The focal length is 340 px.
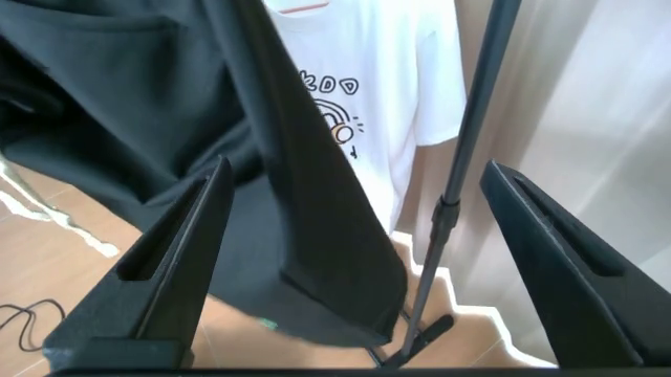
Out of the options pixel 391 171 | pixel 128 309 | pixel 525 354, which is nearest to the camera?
pixel 128 309

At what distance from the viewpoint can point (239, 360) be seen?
3.497ft

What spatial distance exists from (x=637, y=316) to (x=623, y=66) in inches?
20.36

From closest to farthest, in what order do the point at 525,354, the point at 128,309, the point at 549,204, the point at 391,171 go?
the point at 128,309
the point at 549,204
the point at 391,171
the point at 525,354

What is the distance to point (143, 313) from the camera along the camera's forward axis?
0.084 metres

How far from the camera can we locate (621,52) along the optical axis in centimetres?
43.0

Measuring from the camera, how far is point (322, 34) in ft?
1.730

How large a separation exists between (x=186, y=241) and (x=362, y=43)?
495 mm

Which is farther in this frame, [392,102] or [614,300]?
[392,102]

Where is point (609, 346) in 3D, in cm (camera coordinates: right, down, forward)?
(7.0, 4.0, 8.3)

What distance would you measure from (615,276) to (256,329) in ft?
3.836

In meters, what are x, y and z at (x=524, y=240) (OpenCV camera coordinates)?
(0.070, 0.019, 0.121)

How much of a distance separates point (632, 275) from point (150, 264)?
13.9 cm

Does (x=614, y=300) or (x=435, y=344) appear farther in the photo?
(x=435, y=344)

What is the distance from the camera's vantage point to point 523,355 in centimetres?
99.5

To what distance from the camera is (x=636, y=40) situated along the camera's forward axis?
0.413 m

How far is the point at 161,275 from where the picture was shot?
0.315ft

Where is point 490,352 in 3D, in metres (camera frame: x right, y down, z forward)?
(0.485, 0.498, 1.017)

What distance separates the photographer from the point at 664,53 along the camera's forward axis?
42.0cm

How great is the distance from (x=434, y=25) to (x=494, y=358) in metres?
0.974

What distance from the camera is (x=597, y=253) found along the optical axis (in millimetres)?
99

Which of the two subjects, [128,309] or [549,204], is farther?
[549,204]

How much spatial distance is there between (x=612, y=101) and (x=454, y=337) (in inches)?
32.40
